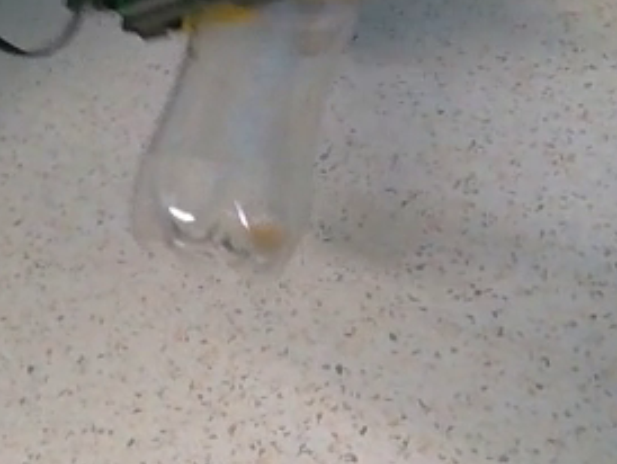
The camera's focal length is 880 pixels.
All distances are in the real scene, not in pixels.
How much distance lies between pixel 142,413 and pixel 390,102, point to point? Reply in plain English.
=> Measured in 3D, the distance from pixel 142,413 to pixel 390,102 is 196 mm.
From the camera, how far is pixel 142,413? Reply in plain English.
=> The range from the camera to pixel 142,413 is 398 mm.
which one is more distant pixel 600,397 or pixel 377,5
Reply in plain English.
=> Of the pair pixel 600,397 and pixel 377,5, the one farther out is pixel 377,5.
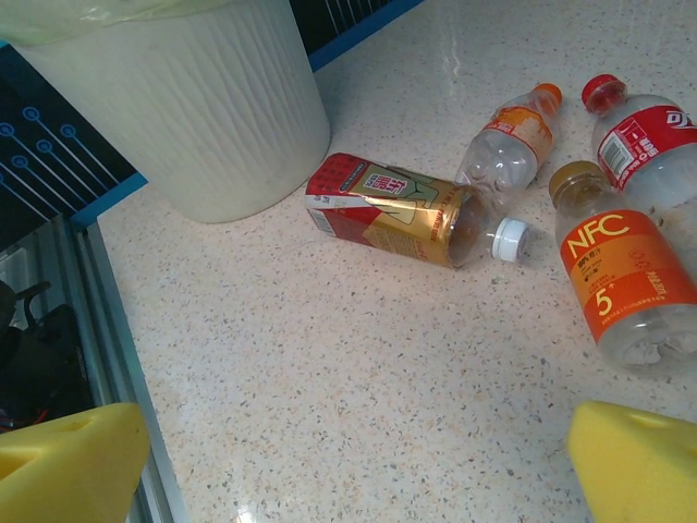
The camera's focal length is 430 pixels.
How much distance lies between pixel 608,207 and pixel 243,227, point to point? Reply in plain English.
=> Measured in 3D, the distance from pixel 608,207 to pixel 243,227 is 341 mm.
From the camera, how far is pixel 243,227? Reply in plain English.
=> The range from the camera to pixel 243,227 is 464 mm.
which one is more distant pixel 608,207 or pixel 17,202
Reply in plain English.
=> Of the pair pixel 608,207 and pixel 17,202, the one farther out is pixel 17,202.
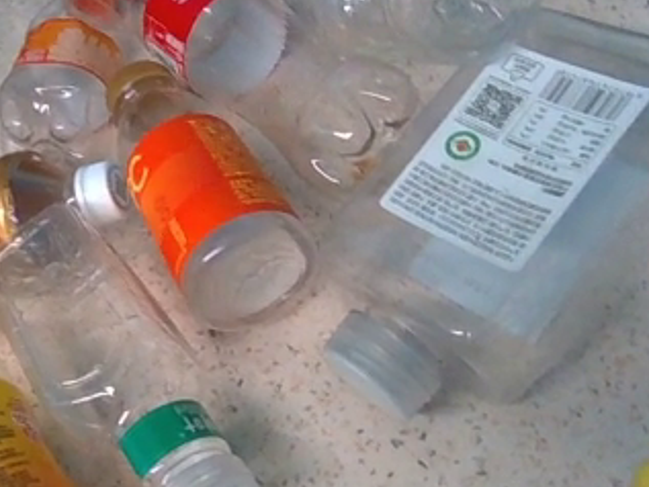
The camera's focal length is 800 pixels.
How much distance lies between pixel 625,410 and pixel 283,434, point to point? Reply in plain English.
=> Measured in 3D, the distance from pixel 625,410 to pixel 283,434 is 123 mm.
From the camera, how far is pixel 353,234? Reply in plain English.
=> The range from the camera to pixel 353,234 is 299 mm.
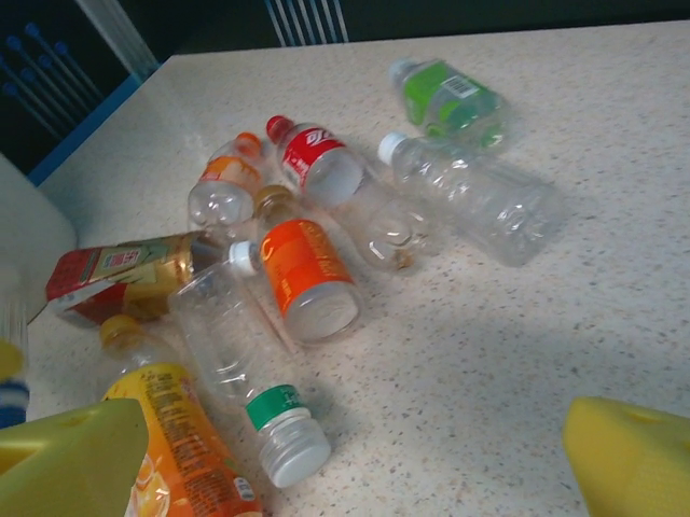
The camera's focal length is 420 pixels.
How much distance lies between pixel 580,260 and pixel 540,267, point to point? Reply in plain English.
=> Measured in 3D, the distance from pixel 580,260 to pixel 540,267 is 28 mm.
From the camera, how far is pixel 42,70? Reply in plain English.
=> The range from the camera to pixel 42,70 is 663 mm.
